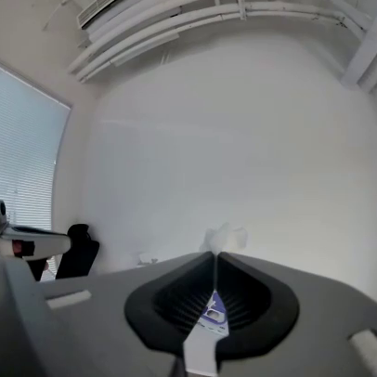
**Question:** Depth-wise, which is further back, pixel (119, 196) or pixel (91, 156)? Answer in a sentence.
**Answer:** Pixel (91, 156) is further.

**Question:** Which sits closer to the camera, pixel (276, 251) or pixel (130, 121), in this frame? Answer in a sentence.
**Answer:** That's pixel (276, 251).

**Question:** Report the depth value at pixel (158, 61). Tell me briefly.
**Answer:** Somewhere near 1238 millimetres.

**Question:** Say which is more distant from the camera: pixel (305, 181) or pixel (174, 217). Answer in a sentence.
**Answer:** Pixel (174, 217) is further.

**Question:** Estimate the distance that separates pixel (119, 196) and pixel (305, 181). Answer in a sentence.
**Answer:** My estimate is 1307 millimetres.

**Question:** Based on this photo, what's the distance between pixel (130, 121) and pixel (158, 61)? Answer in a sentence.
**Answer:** I get 788 millimetres.

